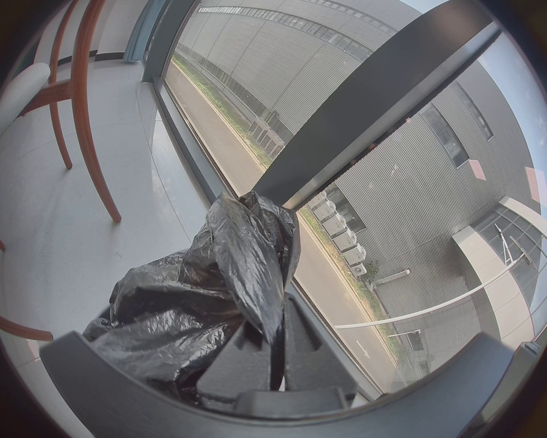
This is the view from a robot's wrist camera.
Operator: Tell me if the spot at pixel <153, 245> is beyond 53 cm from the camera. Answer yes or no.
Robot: No.
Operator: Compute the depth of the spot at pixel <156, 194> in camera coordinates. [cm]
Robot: Approx. 42.0 cm.
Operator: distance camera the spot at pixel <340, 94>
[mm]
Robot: Approx. 134 mm.
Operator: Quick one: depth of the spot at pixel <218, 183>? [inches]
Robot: Approx. 21.3 in.
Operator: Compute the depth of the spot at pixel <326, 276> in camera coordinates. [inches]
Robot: Approx. 19.1 in.
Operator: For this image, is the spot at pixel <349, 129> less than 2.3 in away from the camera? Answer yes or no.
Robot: No.
